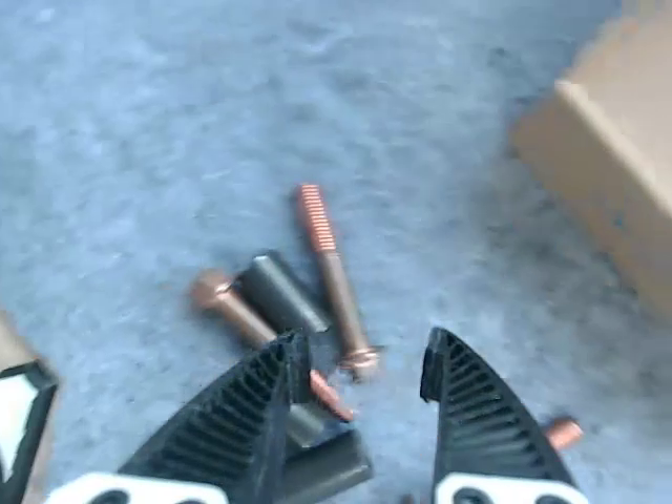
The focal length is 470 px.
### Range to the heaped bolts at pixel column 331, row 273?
approx. 0.17 m

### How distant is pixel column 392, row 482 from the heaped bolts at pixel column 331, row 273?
approx. 0.08 m

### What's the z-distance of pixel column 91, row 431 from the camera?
approx. 0.18 m

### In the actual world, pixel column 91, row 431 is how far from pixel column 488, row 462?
approx. 0.15 m

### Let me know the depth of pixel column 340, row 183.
approx. 0.18 m

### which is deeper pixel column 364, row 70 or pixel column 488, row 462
pixel column 364, row 70

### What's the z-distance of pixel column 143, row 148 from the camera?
approx. 0.18 m

